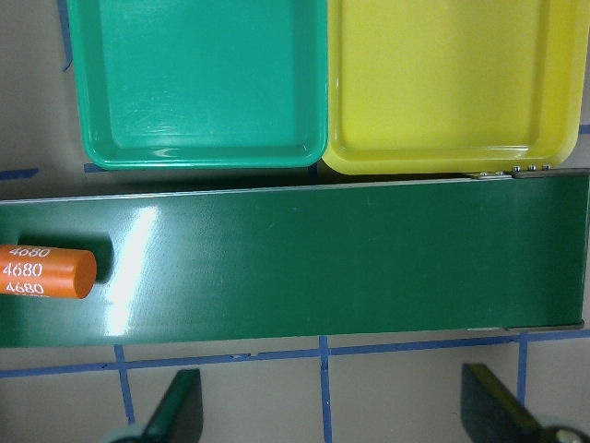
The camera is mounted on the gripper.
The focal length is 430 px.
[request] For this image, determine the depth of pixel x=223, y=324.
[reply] Approx. 430 mm.
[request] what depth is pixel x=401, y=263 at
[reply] Approx. 417 mm.
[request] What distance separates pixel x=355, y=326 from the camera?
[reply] Approx. 428 mm.
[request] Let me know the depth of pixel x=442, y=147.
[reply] Approx. 459 mm.
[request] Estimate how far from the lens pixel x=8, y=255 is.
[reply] Approx. 397 mm.
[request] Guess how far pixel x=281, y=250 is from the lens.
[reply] Approx. 416 mm.
